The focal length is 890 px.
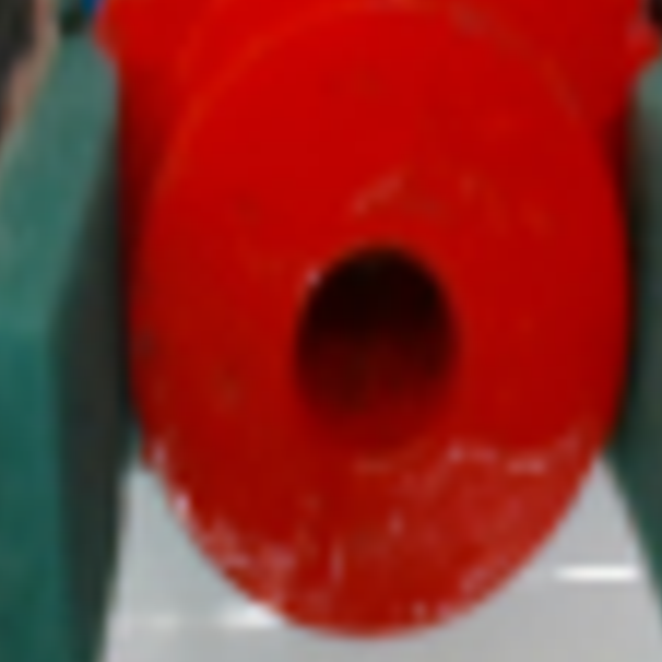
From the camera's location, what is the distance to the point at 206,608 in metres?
0.378

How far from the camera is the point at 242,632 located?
379 mm

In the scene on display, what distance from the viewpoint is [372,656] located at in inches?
15.08

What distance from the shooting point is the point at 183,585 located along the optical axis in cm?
37.7

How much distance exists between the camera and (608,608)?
39.0 centimetres

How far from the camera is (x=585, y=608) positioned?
0.388 m
